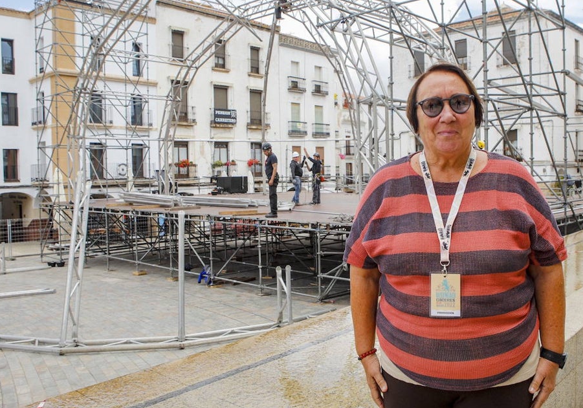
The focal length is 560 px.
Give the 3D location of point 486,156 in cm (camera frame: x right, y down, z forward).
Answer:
(63, -15, 176)

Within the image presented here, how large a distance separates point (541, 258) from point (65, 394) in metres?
3.71

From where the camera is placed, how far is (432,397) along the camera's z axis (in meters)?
1.68

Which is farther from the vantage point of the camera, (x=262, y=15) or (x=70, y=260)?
(x=262, y=15)

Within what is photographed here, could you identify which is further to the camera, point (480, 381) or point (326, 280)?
point (326, 280)

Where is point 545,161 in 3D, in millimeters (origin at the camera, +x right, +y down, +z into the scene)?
(12810, -2119, 27646)

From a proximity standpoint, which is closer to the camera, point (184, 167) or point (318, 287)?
point (318, 287)

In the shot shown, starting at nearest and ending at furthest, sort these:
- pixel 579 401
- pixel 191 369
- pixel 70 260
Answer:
pixel 579 401
pixel 191 369
pixel 70 260

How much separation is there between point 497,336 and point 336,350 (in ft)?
8.26

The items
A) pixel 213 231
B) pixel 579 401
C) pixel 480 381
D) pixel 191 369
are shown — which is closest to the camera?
pixel 480 381

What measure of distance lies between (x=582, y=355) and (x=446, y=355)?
5.80ft

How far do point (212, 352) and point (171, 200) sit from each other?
1241cm

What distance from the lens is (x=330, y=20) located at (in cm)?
1218

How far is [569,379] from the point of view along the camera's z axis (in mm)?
2809

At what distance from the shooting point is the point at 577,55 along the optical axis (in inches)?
1194

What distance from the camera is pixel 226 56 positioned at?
3154cm

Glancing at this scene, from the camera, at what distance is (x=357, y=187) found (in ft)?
41.4

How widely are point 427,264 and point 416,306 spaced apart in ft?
0.44

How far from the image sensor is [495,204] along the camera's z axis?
5.35 feet

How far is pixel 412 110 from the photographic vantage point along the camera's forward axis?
1.85 m

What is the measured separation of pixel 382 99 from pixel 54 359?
7144 mm

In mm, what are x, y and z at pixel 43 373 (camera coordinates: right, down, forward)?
(-3278, 2237, 7679)

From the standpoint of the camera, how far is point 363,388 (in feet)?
11.2
